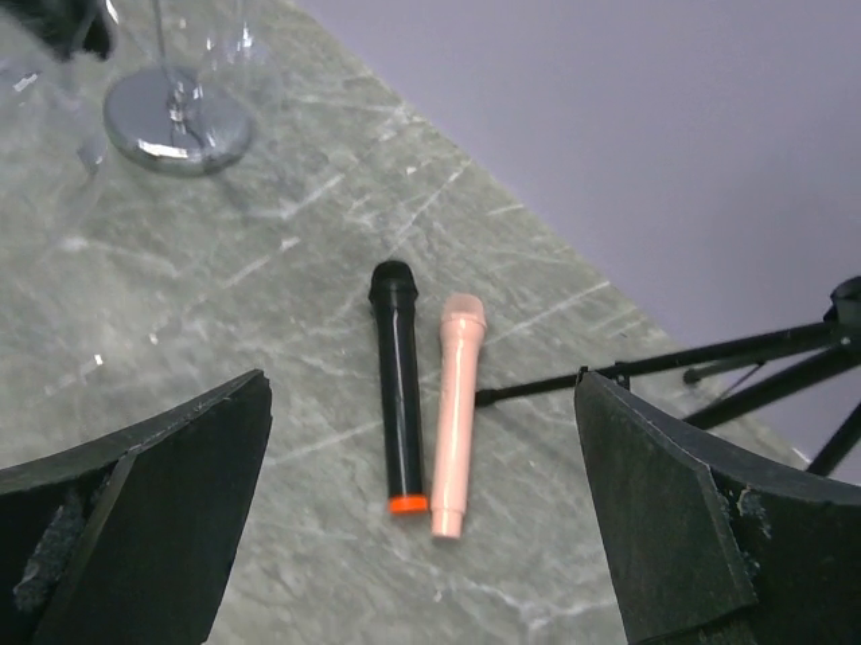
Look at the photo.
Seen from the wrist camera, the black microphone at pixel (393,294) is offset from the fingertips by 4.2cm to the left.
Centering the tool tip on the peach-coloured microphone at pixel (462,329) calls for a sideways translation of 2.4cm to the right.
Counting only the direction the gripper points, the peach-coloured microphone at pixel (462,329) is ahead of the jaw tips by 24.4cm.
